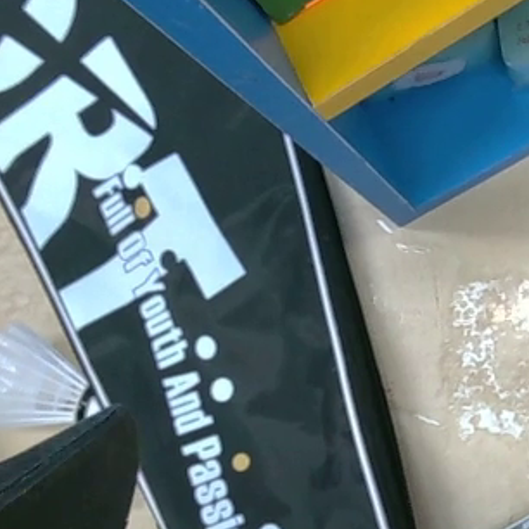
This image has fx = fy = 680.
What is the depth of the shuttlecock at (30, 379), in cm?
37.9
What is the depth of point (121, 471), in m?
0.14
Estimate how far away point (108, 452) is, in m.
0.13
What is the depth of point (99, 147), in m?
0.38
